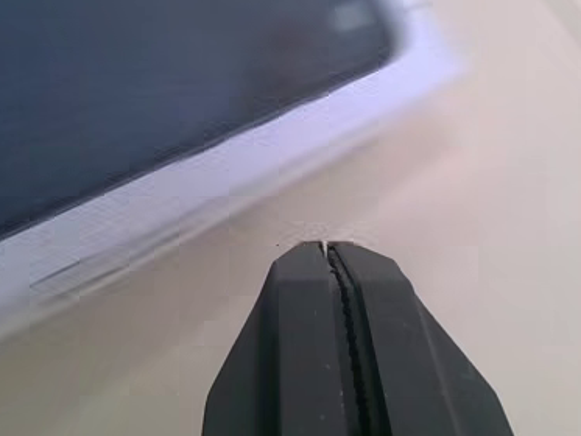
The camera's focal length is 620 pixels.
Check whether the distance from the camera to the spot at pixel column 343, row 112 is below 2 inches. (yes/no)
no
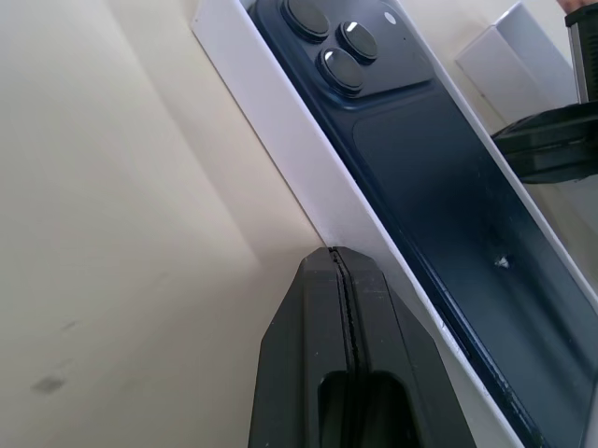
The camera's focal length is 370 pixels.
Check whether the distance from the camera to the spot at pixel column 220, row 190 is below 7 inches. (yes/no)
yes
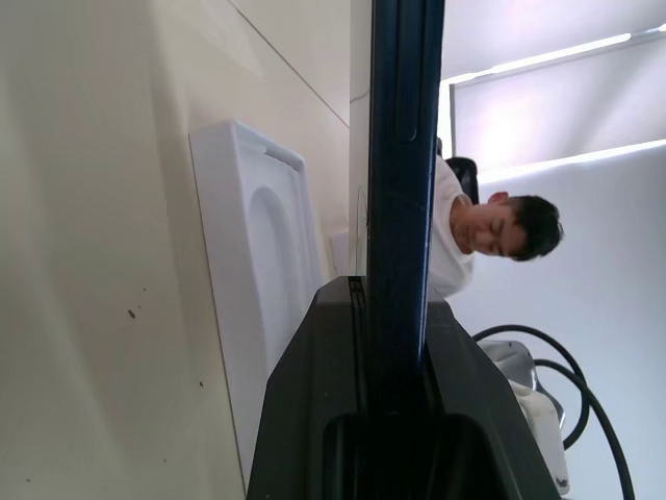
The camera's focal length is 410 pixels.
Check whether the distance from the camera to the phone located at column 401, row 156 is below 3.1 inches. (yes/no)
yes
